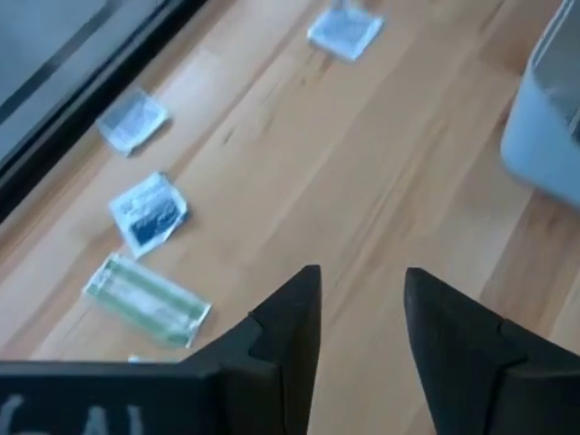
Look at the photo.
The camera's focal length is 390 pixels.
alignment move for the pale green strip at (146, 297)?
A: 136 millimetres to the left, 82 millimetres up B: 136 millimetres to the right, 82 millimetres up C: 136 millimetres to the right, 82 millimetres down D: 136 millimetres to the left, 82 millimetres down
D
How far past the fingertips, in the pointing direction, is the pale green strip at (146, 297)?
A: 334 millimetres B: 209 millimetres C: 131 millimetres D: 82 millimetres
C
